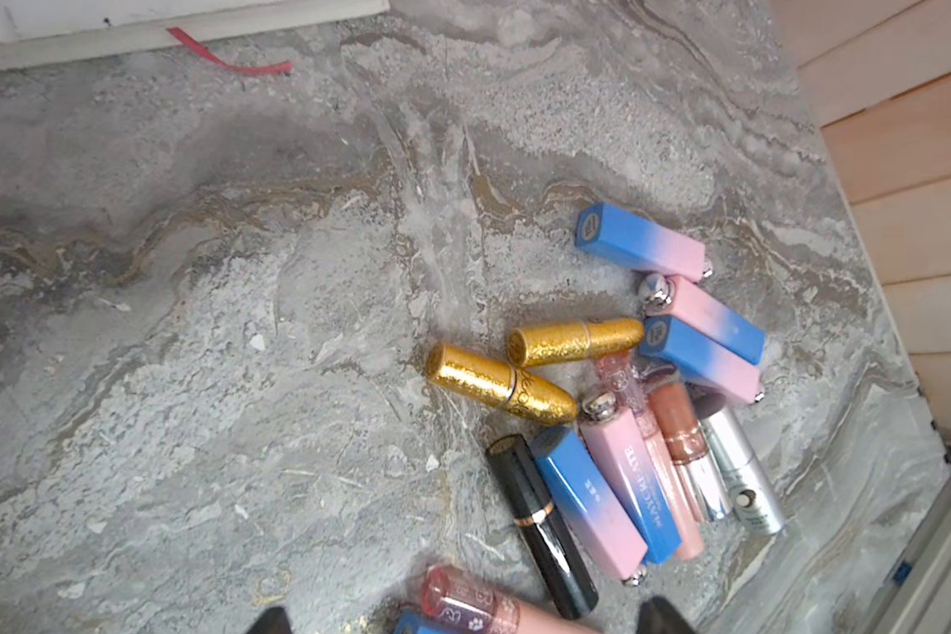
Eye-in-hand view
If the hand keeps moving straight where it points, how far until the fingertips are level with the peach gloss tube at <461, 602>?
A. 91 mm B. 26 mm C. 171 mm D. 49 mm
A
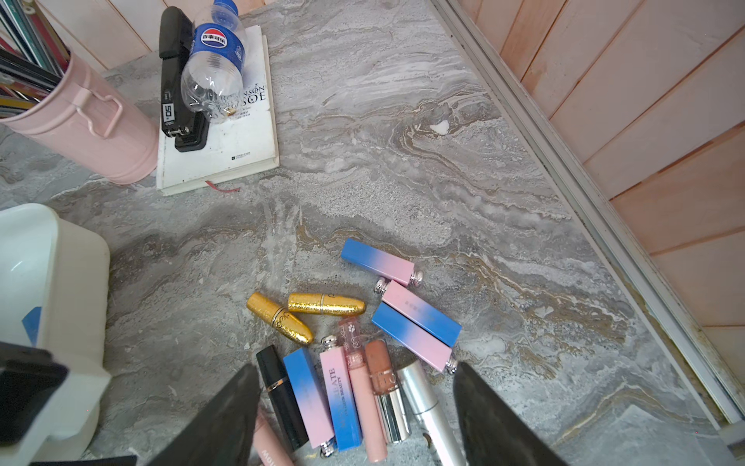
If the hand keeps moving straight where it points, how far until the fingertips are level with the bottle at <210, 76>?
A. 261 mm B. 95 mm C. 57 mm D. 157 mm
A
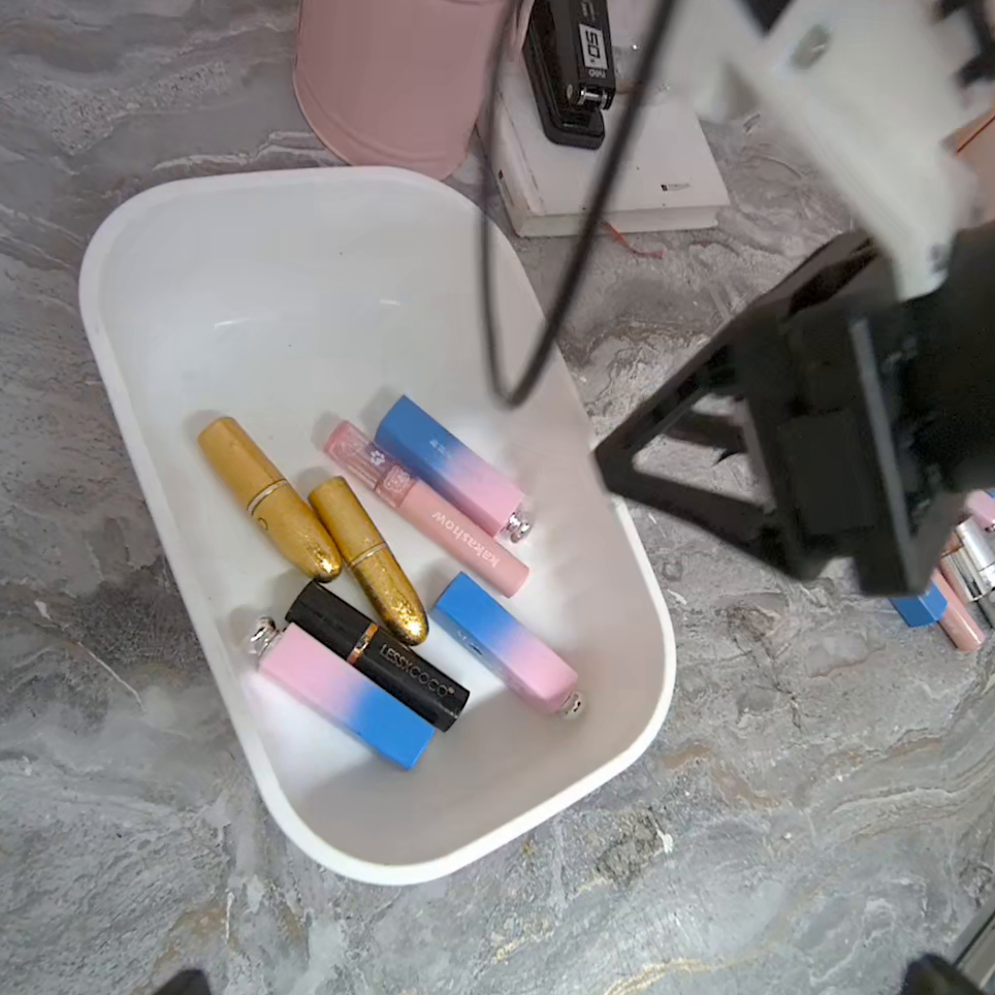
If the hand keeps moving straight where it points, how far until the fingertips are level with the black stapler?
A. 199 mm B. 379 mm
B
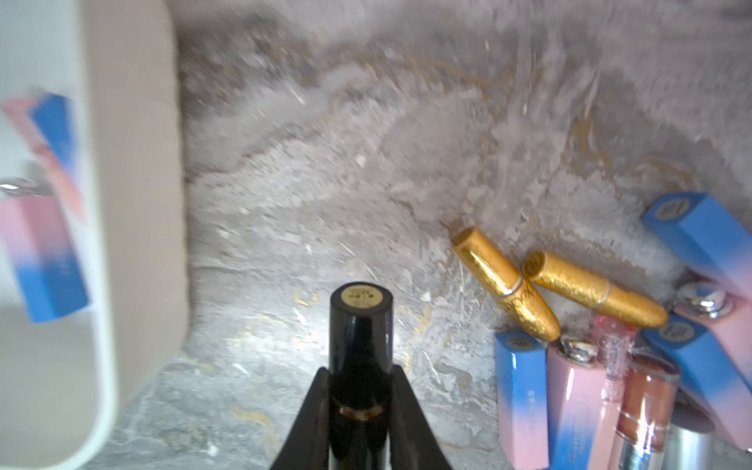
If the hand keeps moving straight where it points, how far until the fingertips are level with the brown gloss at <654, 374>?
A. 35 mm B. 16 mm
A
